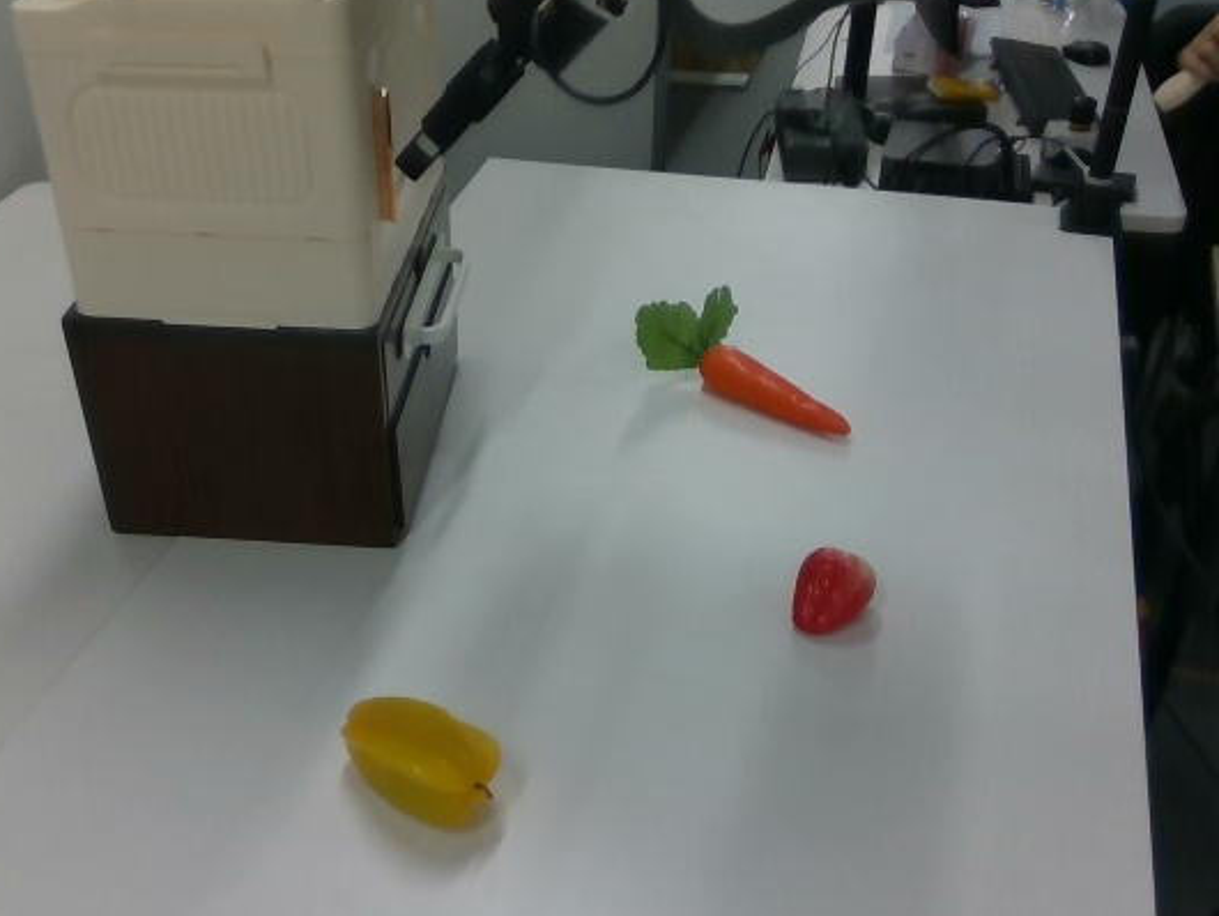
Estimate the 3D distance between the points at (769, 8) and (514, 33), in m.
0.210
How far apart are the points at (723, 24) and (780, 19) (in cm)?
3.3
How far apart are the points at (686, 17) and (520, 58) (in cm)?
16.5
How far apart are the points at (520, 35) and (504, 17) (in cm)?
1.7
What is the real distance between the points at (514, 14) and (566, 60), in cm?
5.2
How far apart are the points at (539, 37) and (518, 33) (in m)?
0.015
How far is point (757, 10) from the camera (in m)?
0.824
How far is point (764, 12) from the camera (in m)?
0.825
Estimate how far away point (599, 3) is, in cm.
94.4
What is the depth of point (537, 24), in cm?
96.1
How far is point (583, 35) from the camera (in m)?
0.973
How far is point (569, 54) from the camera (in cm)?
98.3
